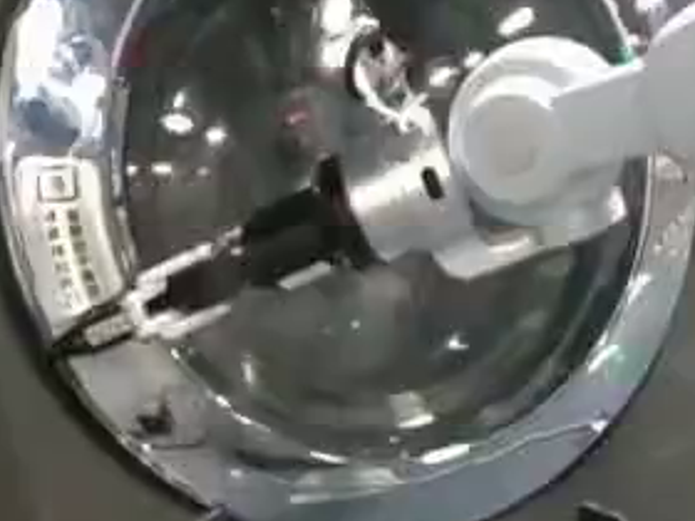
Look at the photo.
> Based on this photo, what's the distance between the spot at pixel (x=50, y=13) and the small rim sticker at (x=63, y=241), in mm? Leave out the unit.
141
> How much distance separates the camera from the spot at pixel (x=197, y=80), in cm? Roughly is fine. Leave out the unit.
59
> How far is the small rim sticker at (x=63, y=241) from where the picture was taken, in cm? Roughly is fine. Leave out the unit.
53
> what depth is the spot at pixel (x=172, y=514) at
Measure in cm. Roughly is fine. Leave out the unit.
58
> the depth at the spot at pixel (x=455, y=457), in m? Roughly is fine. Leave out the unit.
0.63
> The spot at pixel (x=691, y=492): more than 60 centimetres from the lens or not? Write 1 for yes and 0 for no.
1
